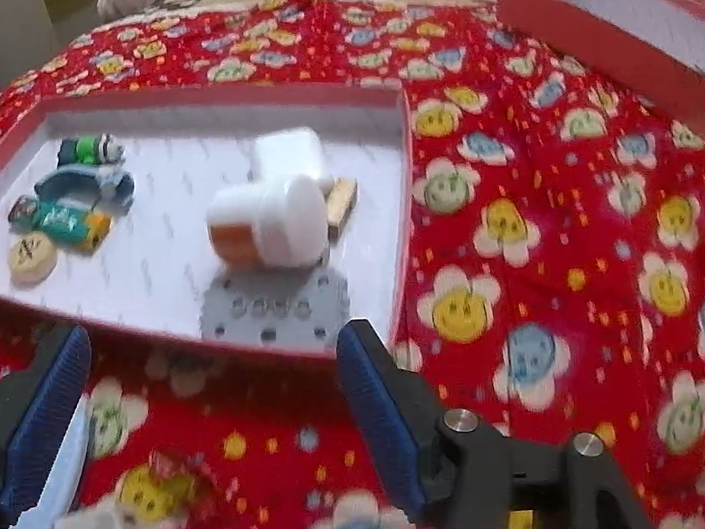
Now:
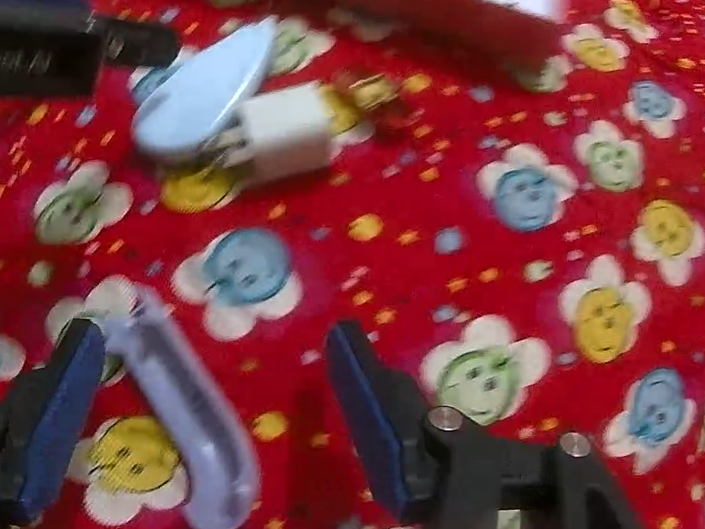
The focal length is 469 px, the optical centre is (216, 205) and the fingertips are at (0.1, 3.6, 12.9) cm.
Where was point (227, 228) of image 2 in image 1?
out of view
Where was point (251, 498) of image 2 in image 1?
out of view
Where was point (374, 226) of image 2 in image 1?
out of view
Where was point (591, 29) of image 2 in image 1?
[454, 273]
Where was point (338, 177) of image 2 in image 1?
out of view
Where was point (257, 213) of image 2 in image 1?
out of view
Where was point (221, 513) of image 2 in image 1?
out of view
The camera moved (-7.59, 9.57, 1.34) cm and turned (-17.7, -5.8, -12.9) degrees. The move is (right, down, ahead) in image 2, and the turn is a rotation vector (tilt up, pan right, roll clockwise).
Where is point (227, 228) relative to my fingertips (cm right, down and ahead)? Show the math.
Match in image 1: out of view, so can't triangulate
Depth by eye ≈ 16.4 cm
Right of the camera = (x - centre x) * depth / focal length = (227 - 216) * 16.4 / 469 = 0.4 cm
Down from the camera = (y - centre y) * depth / focal length = (228 - 205) * 16.4 / 469 = 0.8 cm
From the fingertips = (right, down, depth) - fingertips = (0.4, 0.8, 16.4) - (0.1, 3.6, 12.9) = (0.3, -2.8, 3.5) cm
Between the fingers? no
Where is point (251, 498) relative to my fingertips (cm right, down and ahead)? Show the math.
Match in image 1: out of view, so can't triangulate
Depth by eye ≈ 11.3 cm
Right of the camera ≈ 1.0 cm
Down from the camera ≈ 8.2 cm
From the fingertips = (right, down, depth) - fingertips = (1.0, 8.2, 11.3) - (0.1, 3.6, 12.9) = (0.9, 4.6, -1.6) cm
Between the fingers? no
